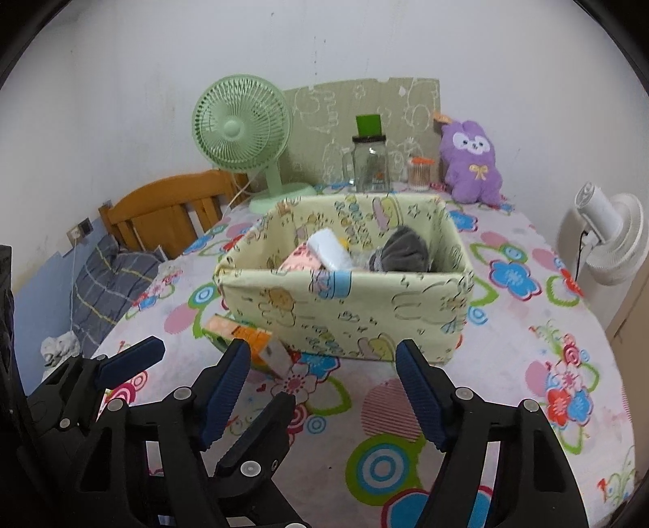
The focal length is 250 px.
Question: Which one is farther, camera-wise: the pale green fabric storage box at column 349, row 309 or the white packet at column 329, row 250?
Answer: white packet

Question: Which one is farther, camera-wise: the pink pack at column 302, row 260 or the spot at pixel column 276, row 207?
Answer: spot at pixel column 276, row 207

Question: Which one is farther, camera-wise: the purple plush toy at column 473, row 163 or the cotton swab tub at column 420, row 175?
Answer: cotton swab tub

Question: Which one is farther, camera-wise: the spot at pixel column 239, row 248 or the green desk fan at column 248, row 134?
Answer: green desk fan at column 248, row 134

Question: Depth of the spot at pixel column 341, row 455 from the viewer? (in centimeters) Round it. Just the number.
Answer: 15

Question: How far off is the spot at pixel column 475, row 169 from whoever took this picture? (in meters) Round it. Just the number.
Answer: 0.41

